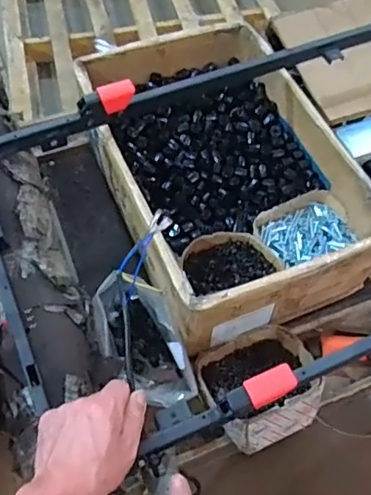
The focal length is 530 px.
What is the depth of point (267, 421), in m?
0.746
